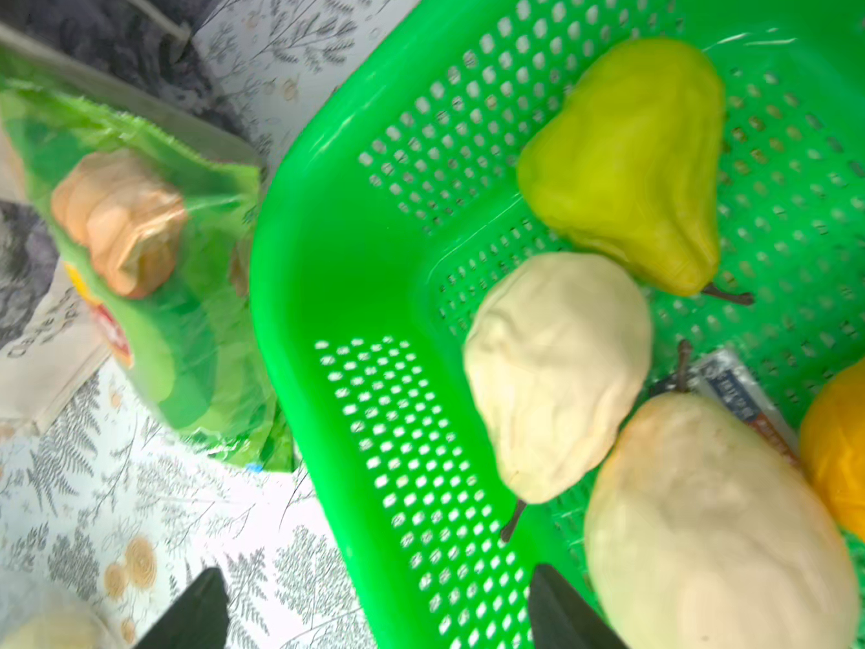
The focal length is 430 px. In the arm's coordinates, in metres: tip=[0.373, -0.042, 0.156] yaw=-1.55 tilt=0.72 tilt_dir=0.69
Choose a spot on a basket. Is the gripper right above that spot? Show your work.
Basket: pixel (321, 272)
Going straight down, the gripper lands at: (510, 469)
Gap right in the picture ≈ -0.066 m
Gap up in the picture ≈ 0.086 m
Picture right, in the arm's axes = (cos(yaw), sin(yaw)) = (cos(-1.55), sin(-1.55)) = (0.021, -1.000)
Picture up, in the arm's axes = (-sin(yaw), cos(yaw)) = (1.000, 0.021)
Move = gap right × picture right + gap up × picture up = -0.066 × (0.021, -1.000) + 0.086 × (1.000, 0.021) = (0.085, 0.068) m
New position = tip + move = (0.373, -0.042) + (0.085, 0.068) = (0.458, 0.026) m
Distance to move = √(0.085² + 0.068²) = 0.109 m
Lined up (within 0.02 m)? 0.109 ≥ 0.02, so no
